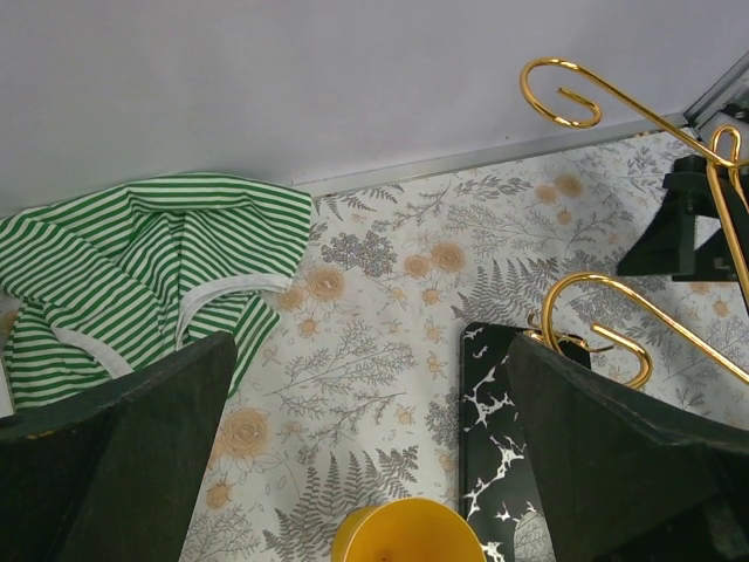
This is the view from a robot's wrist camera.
* **side shift to align with the green-striped cloth near <142, 251>:** Left: 0.232 meters.
* **approach-axis distance from the jaw tips to the green-striped cloth near <142, 251>:** 0.238 meters.
